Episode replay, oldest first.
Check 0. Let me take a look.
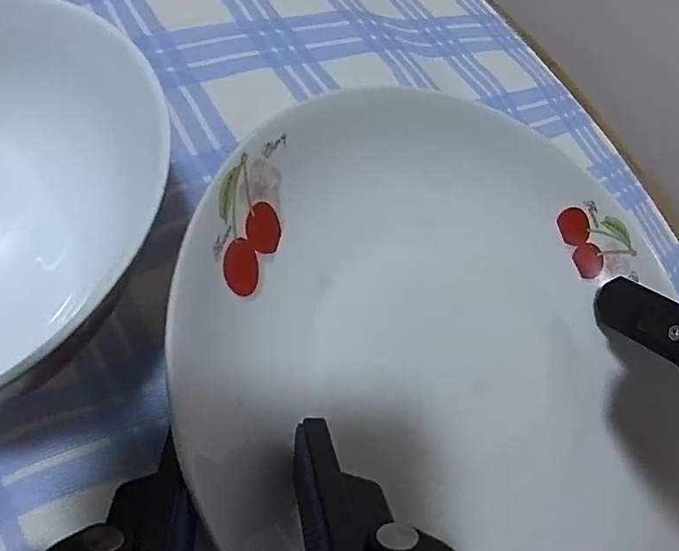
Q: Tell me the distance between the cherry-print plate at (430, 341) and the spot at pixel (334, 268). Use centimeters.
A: 3.6
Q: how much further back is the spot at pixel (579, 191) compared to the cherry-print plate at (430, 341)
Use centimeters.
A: 3.1
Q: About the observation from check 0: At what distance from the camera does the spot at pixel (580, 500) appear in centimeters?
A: 15.0
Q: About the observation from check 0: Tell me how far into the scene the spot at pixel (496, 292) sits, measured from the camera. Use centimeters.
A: 17.8
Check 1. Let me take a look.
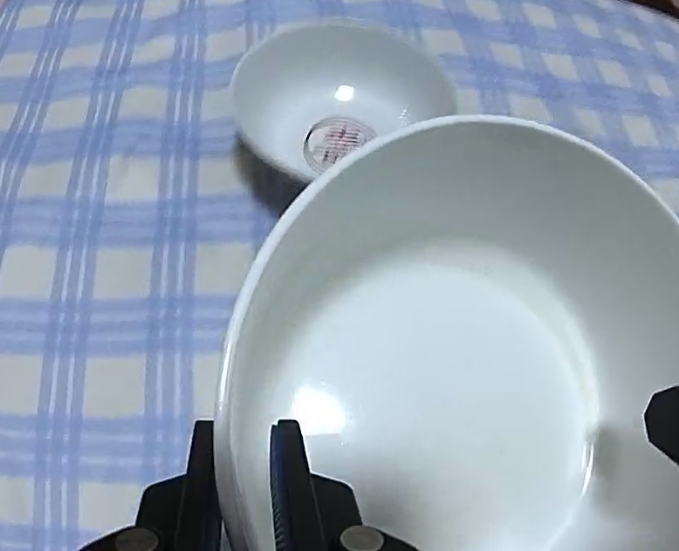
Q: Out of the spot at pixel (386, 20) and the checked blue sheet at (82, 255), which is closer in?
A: checked blue sheet at (82, 255)
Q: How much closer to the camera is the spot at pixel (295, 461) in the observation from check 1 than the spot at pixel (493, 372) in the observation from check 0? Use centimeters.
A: 6.5
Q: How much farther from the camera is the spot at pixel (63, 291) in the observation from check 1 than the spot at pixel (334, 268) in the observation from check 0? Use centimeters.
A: 7.6
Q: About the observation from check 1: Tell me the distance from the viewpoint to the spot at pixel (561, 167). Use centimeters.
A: 14.3
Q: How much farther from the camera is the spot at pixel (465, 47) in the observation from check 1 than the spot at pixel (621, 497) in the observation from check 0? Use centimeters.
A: 19.9
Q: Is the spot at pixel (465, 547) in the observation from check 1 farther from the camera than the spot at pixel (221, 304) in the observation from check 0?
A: yes
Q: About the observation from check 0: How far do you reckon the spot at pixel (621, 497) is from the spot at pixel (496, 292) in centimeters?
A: 8.3
